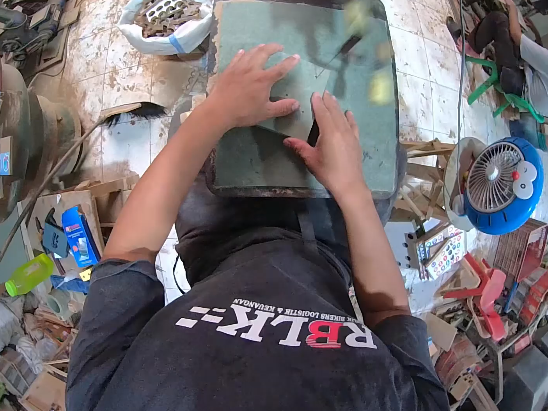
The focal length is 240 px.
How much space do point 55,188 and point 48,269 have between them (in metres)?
0.690

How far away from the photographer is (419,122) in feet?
3.633

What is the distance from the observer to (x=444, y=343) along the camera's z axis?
1197mm

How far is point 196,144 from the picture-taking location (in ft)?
0.987

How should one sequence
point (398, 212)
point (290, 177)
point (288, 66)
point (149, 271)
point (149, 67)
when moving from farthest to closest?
point (398, 212), point (149, 67), point (290, 177), point (288, 66), point (149, 271)

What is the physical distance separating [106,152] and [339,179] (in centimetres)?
116.0

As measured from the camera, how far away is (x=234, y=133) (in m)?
0.395

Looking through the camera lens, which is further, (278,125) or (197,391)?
(278,125)

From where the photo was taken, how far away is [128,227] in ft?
0.895

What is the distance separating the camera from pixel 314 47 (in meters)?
0.372

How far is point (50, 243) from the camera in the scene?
540 mm

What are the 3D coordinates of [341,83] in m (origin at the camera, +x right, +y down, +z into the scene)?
(0.126, -0.223, 0.388)

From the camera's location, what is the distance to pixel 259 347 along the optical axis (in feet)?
0.684

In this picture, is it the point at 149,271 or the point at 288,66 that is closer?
the point at 149,271

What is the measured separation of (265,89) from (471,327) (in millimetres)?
2060

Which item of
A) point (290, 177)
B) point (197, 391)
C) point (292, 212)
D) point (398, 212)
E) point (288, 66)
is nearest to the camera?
point (197, 391)

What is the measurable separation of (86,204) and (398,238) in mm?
1252

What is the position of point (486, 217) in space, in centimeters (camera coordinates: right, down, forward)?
(46.8, 2.3, 37.4)

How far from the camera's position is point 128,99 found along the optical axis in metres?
0.933

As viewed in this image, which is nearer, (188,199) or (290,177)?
(290,177)

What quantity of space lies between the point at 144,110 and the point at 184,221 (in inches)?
31.53

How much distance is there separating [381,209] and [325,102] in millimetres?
280

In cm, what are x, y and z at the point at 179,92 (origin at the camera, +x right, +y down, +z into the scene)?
(-42.9, -52.5, 96.3)
